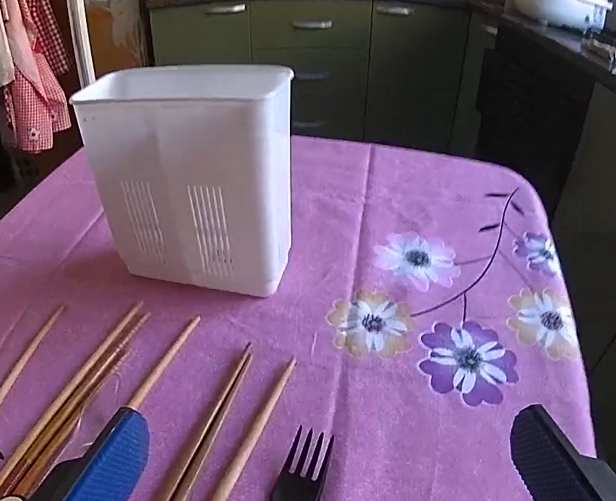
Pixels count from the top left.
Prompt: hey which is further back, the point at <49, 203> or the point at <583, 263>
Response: the point at <583, 263>

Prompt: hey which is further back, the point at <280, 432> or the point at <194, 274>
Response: the point at <194, 274>

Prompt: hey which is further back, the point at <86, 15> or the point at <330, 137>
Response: the point at <330, 137>

